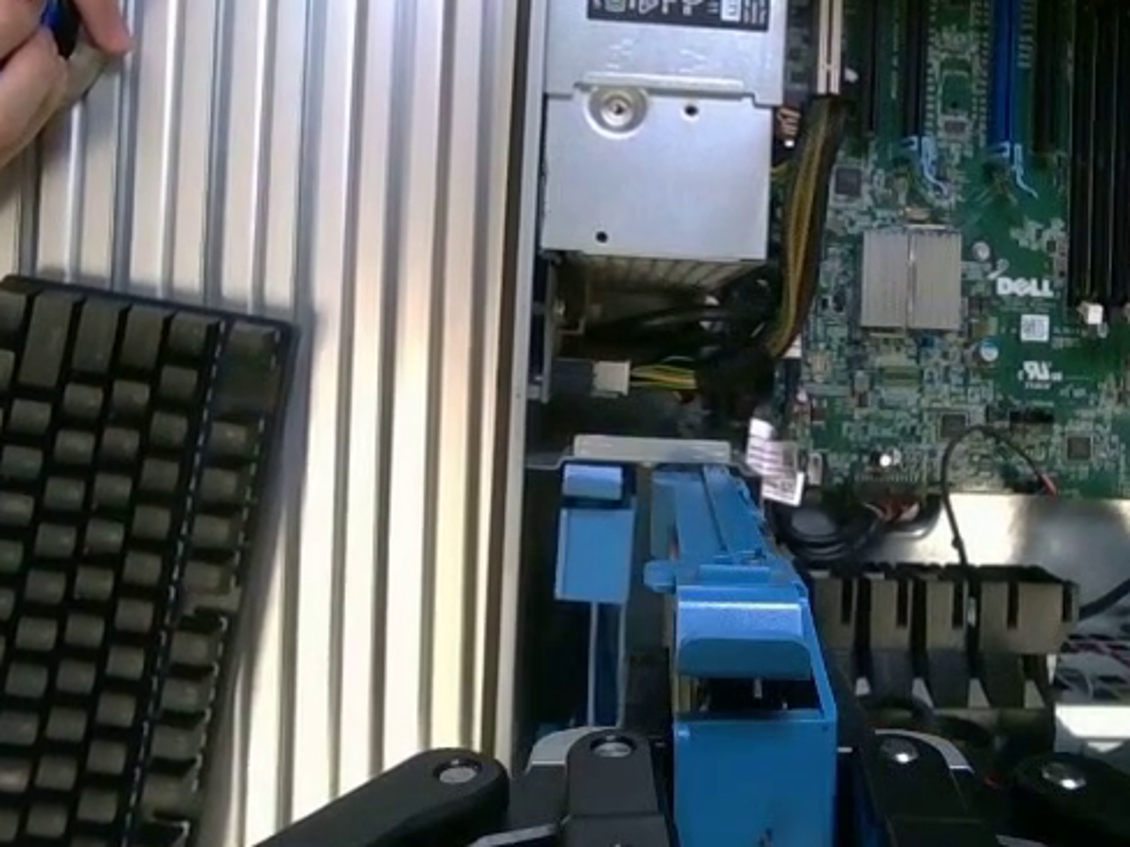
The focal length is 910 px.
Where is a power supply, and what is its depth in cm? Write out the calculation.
Position in the image: (663, 38)
Endpoints: (545, 4), (788, 12)
Apparent size = sqrt((788 - 545)**2 + (12 - 4)**2) = 243 px
Real size ~ 6.6 cm
Depth = focal length * real size / apparent size = 910 * 6.6 / 243 = 24.7 cm
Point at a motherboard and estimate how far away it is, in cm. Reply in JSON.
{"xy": [1080, 153], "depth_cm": 39.7}
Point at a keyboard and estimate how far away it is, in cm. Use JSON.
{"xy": [84, 568], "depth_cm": 35.9}
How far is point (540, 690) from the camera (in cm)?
28.9
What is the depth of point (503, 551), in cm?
23.5
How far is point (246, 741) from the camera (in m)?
0.397
